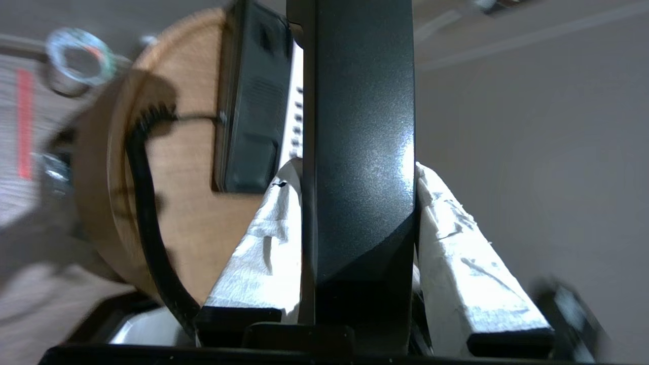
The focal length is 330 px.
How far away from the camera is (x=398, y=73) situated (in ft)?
0.312

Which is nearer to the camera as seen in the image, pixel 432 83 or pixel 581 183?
pixel 581 183

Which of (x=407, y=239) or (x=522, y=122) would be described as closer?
(x=407, y=239)

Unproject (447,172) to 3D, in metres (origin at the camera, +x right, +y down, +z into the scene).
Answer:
(0.351, -0.054, 0.936)

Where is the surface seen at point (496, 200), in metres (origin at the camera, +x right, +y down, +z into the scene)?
(0.448, 0.025, 0.851)

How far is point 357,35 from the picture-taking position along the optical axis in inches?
3.69

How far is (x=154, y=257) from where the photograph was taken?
311 millimetres

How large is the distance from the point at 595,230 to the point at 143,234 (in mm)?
879

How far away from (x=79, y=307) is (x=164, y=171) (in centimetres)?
66.2

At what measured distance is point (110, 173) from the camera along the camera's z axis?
28.7cm

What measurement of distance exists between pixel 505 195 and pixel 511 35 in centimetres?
39.2

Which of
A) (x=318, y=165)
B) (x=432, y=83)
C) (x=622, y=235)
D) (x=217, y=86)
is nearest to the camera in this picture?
(x=318, y=165)

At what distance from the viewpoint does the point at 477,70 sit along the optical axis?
862 millimetres

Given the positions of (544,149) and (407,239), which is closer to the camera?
(407,239)

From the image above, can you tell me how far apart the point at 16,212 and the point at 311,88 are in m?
0.831

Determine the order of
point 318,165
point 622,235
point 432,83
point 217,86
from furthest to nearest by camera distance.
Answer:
point 432,83 > point 622,235 > point 217,86 > point 318,165

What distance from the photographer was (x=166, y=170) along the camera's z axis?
0.331 meters

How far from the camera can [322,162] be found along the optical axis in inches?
3.63

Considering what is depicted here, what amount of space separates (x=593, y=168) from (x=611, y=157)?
37 mm

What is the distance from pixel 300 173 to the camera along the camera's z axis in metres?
0.101

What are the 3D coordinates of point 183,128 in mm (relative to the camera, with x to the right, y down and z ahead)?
(-152, -67, 343)

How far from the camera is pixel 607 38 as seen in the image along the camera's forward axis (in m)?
0.682

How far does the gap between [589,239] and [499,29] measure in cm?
51.4
